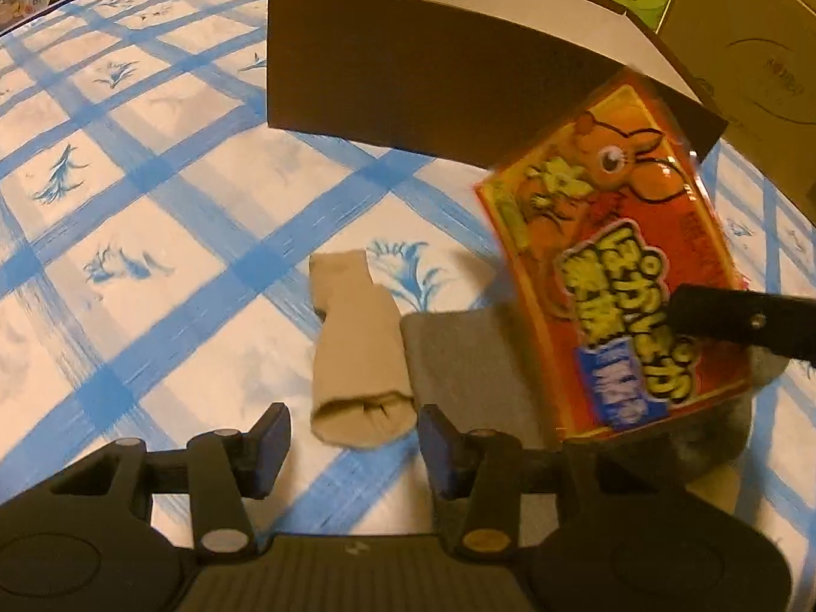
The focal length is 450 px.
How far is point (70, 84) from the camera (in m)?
0.334
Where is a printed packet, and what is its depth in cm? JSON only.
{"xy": [601, 217], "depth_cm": 16.2}
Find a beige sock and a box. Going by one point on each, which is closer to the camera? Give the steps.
Beige sock: pixel (361, 382), depth ~ 19.6 cm
Box: pixel (411, 44), depth ~ 24.1 cm
Depths: 19.6 < 24.1
Closer: beige sock
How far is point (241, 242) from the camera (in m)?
0.252
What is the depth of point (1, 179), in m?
0.260
